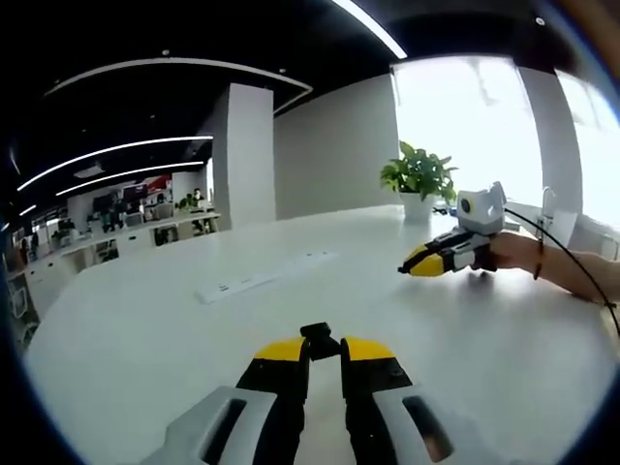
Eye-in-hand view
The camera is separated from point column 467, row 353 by 13.4 cm.
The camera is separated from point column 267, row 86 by 240.7 cm.
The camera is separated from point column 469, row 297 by 22.3 cm.
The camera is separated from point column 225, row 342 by 17.7 cm.
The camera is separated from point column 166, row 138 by 323.8 cm.
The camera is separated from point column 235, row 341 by 18.0 cm.
